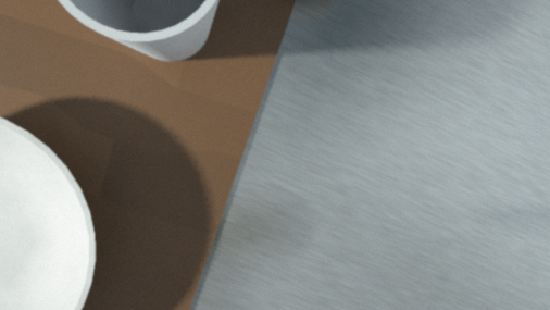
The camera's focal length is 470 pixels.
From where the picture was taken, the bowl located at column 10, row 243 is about 26.0 cm away.
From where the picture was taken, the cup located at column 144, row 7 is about 26.4 cm away.
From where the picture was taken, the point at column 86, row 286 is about 23.5 cm away.
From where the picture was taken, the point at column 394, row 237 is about 28.9 cm away.
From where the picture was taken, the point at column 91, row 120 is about 26.6 cm away.
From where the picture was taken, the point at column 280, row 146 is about 28.0 cm away.
